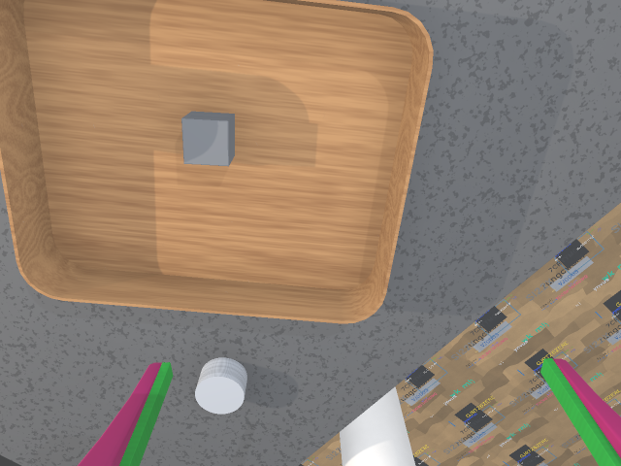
Going straight from the bin @ column 211, row 223 to the cylinder @ column 221, row 385 covers 155 mm.
Ranking the bin @ column 211, row 223 and the block @ column 209, row 138 by depth, the farther comes out as the bin.
Comparing point column 137, row 152 and point column 257, row 408, the more distant object is point column 257, row 408.
Between point column 62, row 136 and the cylinder @ column 221, row 385, the more distant from the lens is the cylinder @ column 221, row 385.
